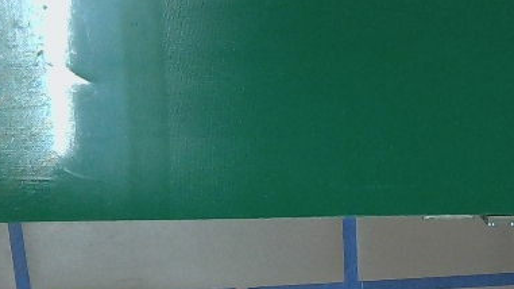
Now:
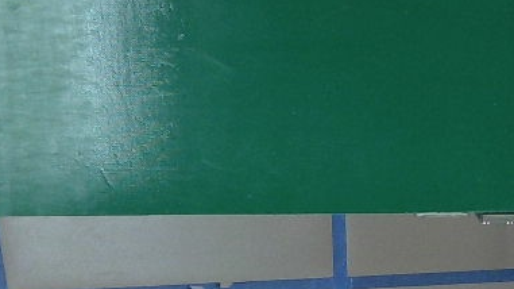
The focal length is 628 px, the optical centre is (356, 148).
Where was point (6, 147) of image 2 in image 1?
[34, 157]
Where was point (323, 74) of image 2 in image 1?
[333, 84]
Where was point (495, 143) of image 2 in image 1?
[498, 148]
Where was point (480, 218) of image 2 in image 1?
[485, 220]
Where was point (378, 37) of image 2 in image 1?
[385, 48]
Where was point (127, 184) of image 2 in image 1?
[148, 190]
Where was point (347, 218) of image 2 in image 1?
[357, 223]
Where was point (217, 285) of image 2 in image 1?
out of view
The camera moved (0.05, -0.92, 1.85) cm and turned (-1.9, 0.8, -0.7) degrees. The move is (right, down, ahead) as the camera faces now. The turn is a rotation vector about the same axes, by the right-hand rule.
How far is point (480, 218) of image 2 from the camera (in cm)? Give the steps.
In image 1: (485, 220)
Lens distortion: small
With the camera's turn undone = (485, 220) rotated by (1.9, -0.8, 0.7) degrees = (475, 200)
Shift in y = 200 - 218 = -18 px
Pixels from centre = 200 - 148 = 52 px
Depth = (focal length × move down - pixels from centre × move ahead) / shift = (628 × (-0.92) - 52 × 1.85) / (-18) = (-577.76 - 96.2) / (-18) = -673.96 / (-18) = 37.4 cm
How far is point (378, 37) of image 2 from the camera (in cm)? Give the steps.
In image 1: (385, 48)
Lens distortion: small
With the camera's turn undone = (385, 48) rotated by (1.9, -0.8, 0.7) degrees = (378, 27)
Shift in y = 27 - 37 = -10 px
Pixels from centre = 27 - 148 = -121 px
Depth = (focal length × move down - pixels from centre × move ahead) / shift = (628 × (-0.92) - (-121) × 1.85) / (-10) = (-577.76 - (-223.85)) / (-10) = -353.91 / (-10) = 35.4 cm
